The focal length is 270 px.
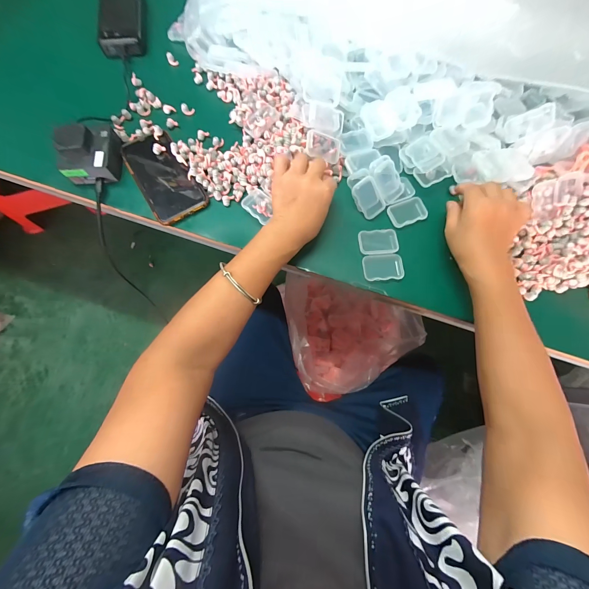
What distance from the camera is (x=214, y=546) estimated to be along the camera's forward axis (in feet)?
0.60

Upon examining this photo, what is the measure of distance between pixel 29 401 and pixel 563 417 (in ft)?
5.11

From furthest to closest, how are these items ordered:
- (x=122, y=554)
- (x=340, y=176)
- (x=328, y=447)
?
1. (x=340, y=176)
2. (x=328, y=447)
3. (x=122, y=554)

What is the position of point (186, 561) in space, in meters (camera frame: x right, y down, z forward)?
(-0.068, 0.167, 0.167)

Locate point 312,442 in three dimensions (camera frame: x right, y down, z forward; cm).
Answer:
(2.5, 20.7, 37.2)

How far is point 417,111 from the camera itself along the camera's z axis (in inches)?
15.68

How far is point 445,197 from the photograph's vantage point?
16.37 inches

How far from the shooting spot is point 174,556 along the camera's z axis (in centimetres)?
16.6

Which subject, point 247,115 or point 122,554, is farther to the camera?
point 247,115

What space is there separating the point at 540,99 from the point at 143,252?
1256mm

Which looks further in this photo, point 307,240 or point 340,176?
point 340,176

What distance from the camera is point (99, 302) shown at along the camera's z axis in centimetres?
110.4

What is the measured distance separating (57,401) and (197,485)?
1259 millimetres

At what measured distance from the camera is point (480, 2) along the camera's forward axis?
41.6cm

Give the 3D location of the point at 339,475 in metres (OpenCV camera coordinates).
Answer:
(0.052, 0.210, 0.309)

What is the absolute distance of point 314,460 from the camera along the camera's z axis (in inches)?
12.94

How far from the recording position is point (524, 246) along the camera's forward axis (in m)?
0.38

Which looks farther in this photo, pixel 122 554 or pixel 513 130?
pixel 513 130

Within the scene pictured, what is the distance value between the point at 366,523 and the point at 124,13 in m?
0.81

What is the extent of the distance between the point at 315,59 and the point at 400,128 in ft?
0.53

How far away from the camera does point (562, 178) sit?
1.247 ft

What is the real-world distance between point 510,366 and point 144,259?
1.22 meters

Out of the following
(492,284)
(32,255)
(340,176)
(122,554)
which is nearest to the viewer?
(122,554)
